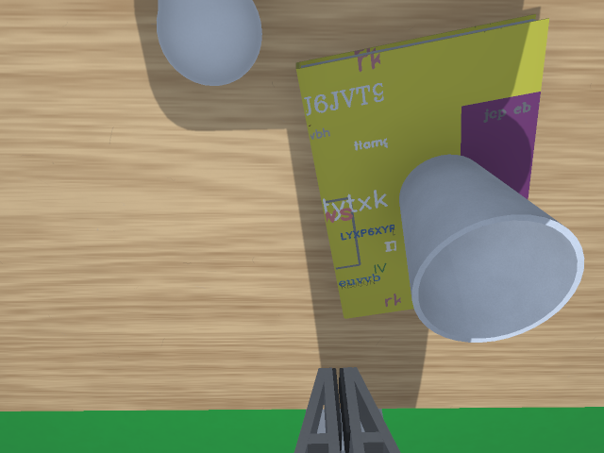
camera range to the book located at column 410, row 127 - 24.8 cm.
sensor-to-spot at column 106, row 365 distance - 38.4 cm.
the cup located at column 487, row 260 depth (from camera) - 25.2 cm.
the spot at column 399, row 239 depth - 29.2 cm.
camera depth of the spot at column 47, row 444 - 203.3 cm.
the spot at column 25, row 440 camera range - 201.3 cm.
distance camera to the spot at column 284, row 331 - 36.3 cm.
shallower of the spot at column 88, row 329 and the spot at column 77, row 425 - The spot at column 88, row 329.
